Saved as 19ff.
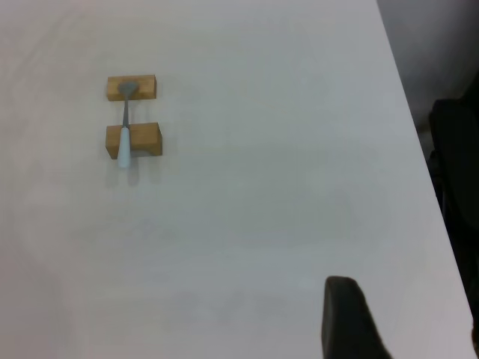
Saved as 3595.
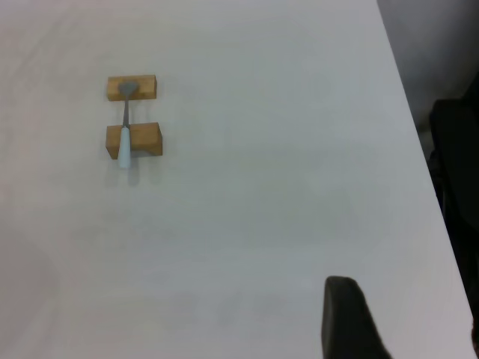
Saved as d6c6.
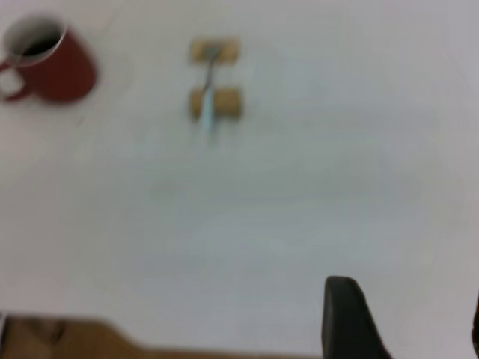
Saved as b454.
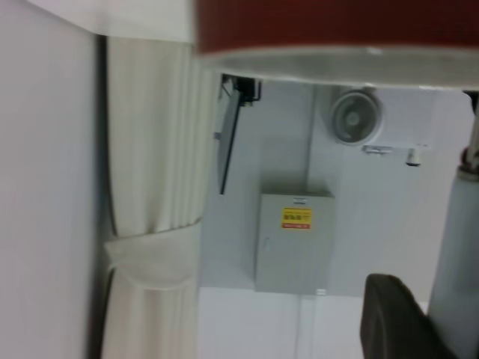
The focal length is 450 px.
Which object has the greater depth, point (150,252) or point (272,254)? Point (272,254)
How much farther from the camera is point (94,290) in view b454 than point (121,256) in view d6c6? 26.1 cm
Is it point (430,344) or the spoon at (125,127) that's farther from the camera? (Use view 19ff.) The spoon at (125,127)
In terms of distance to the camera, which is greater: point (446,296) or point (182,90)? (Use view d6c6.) Point (182,90)
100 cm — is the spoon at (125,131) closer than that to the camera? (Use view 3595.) Yes
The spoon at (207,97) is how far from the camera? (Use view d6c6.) Around 53.6 cm
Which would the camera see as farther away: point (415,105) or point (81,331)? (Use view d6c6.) Point (415,105)
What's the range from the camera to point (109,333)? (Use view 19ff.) Around 46.9 cm
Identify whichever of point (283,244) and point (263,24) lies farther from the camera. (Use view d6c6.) Point (263,24)
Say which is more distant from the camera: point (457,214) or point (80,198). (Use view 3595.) Point (457,214)
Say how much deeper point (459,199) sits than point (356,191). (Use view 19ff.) Around 30.9 cm
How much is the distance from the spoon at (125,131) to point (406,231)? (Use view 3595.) Around 34.6 cm
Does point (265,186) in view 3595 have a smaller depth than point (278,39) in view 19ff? Yes
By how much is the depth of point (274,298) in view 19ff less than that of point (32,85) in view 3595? 13.8 cm
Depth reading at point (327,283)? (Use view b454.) Around 309.7 cm
